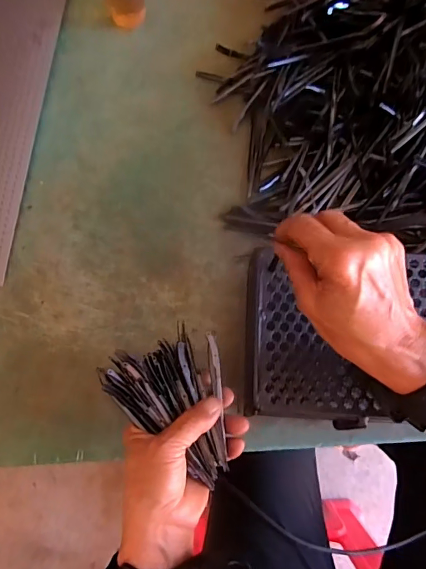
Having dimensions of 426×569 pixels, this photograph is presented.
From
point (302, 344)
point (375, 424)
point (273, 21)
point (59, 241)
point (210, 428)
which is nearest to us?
point (210, 428)

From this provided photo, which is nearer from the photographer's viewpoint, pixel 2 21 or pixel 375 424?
pixel 375 424

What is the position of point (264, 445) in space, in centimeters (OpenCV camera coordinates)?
(5.2, 16.1, 41.5)

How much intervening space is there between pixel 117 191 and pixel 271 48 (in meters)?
0.23

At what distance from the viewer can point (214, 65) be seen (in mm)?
542

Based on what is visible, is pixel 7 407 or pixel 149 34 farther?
pixel 149 34

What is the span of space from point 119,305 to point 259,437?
0.20 metres

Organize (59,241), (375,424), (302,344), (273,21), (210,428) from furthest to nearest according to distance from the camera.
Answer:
(273,21) > (59,241) > (375,424) > (302,344) > (210,428)

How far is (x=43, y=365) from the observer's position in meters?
0.43

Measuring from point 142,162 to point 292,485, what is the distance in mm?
402

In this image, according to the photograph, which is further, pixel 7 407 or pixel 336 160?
pixel 336 160

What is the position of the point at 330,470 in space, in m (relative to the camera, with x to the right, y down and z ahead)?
(0.257, 0.409, 0.919)

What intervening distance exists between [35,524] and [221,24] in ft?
3.28

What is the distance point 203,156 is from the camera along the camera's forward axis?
1.689ft

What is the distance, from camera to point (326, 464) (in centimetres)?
91.9

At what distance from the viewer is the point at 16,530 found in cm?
88.1

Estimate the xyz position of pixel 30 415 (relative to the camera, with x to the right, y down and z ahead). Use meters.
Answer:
(-0.188, 0.135, 0.419)

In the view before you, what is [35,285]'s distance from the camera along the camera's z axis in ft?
1.51

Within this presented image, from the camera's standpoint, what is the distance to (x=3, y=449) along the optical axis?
40.6cm

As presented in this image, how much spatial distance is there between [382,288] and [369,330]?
27 millimetres

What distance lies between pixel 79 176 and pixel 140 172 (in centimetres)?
7.2

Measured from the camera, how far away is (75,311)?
0.46 m

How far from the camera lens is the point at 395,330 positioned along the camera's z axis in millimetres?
267
